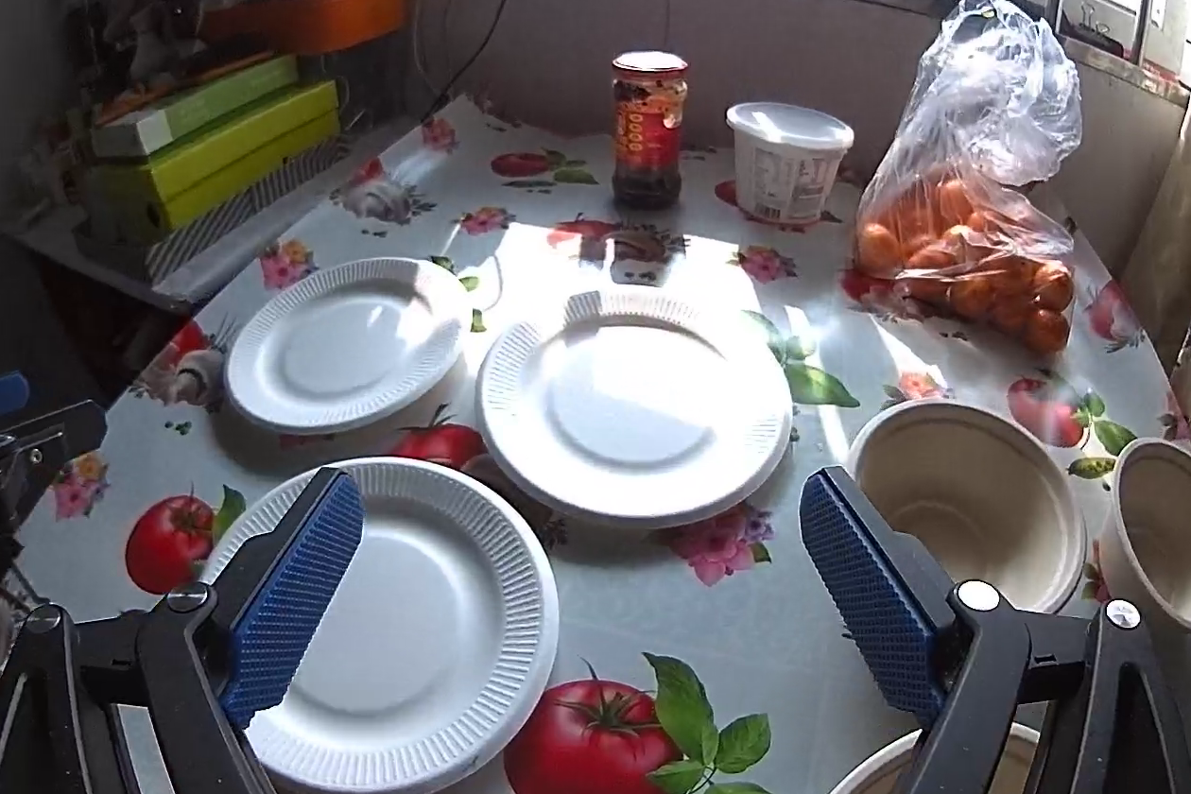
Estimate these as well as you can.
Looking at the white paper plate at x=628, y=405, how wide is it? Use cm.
17.5 centimeters.
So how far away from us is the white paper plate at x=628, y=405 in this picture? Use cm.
33.0 centimeters.
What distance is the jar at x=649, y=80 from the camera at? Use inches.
18.2 inches.
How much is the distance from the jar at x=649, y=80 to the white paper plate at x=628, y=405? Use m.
0.283 meters.
